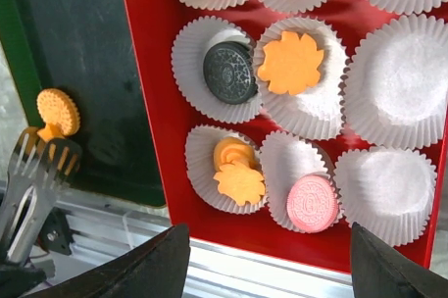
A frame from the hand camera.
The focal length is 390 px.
Pulling the dark tray at pixel (54, 2) toward the side edge of the photo it's closest to: left or right?
left
If you ran np.flipud on the photo, which side would the dark tray at pixel (54, 2) appear on, right or left?
left
